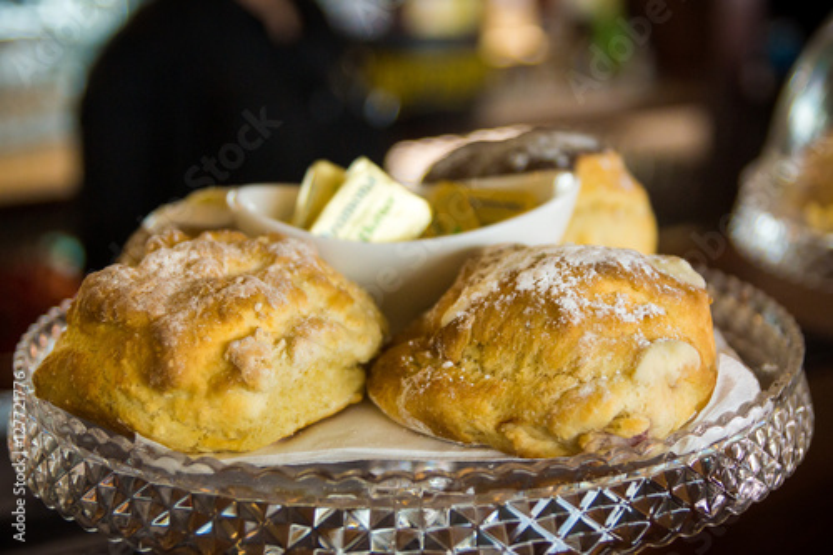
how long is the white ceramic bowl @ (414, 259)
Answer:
My estimate is 9.9 cm.
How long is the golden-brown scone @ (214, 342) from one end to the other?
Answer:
9.1 cm.
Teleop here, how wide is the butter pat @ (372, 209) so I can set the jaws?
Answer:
It measures about 3.3 cm.
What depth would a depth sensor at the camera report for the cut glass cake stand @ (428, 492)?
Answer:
Depth: 29.8 cm.
